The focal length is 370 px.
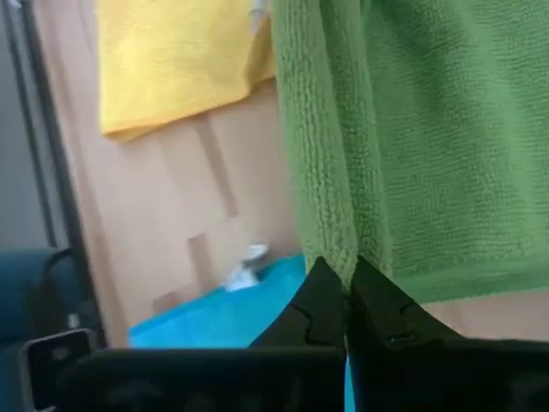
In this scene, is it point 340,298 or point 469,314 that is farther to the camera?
point 469,314

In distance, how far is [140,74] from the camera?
24.7 cm

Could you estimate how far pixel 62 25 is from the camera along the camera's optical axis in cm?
30.6

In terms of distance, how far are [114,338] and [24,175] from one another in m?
0.169

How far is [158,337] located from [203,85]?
0.152 metres

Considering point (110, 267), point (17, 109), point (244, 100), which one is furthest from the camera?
point (17, 109)

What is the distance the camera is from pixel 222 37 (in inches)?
8.42

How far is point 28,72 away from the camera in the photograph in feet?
1.076

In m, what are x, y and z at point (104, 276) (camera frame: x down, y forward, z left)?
(0.049, 0.267, 0.119)

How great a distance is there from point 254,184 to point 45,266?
0.199 m

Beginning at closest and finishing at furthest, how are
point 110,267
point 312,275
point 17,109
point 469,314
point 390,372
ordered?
point 390,372, point 312,275, point 469,314, point 110,267, point 17,109

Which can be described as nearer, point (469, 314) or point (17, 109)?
point (469, 314)

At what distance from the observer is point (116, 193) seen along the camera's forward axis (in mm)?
265

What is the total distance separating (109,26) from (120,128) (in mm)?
77

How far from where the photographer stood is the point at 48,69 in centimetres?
31.2

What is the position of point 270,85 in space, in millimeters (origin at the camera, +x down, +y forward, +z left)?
(-66, 203, 2)

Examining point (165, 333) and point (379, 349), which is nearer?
point (379, 349)

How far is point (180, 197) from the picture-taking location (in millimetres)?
234

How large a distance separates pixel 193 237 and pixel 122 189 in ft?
0.237

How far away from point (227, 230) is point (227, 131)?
57 mm

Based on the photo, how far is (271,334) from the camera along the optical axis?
6.2 centimetres

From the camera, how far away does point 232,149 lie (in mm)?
214

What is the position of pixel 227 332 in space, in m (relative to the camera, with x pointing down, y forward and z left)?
(0.068, 0.200, 0.025)
